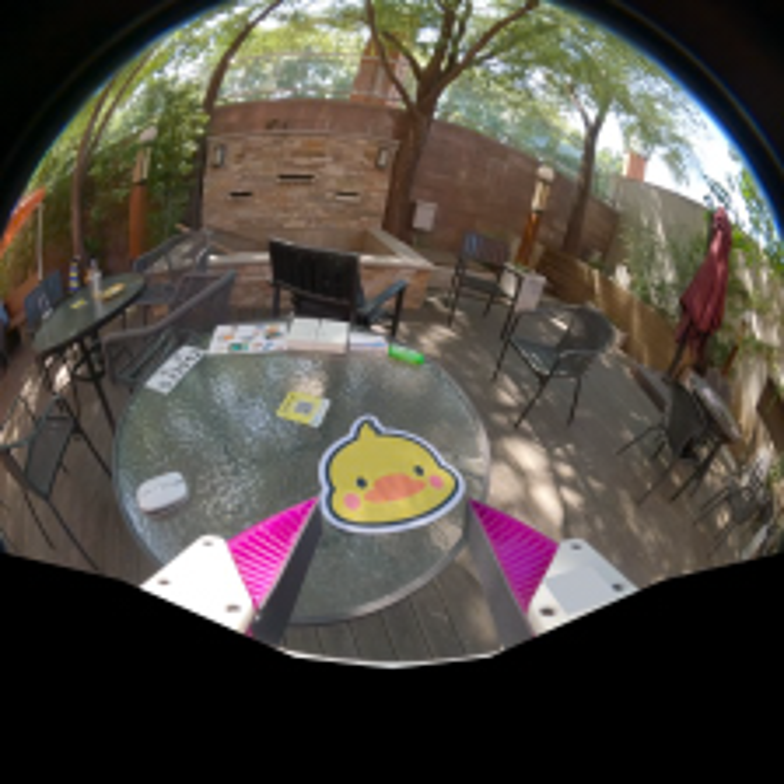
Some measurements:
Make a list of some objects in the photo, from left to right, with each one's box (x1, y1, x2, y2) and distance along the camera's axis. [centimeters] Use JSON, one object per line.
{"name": "round patio table", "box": [112, 350, 490, 623], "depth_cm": 50.7}
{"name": "black metal chair", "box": [133, 231, 210, 326], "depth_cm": 202.9}
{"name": "white paper card", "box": [147, 346, 203, 396], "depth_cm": 62.4}
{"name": "black metal chair", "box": [270, 238, 406, 336], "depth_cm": 122.1}
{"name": "open book", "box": [287, 318, 350, 354], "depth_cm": 76.1}
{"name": "green marker", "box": [388, 343, 424, 364], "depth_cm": 79.2}
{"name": "black metal chair", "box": [448, 231, 511, 326], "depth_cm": 272.2}
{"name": "black metal chair", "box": [490, 304, 616, 427], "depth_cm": 167.2}

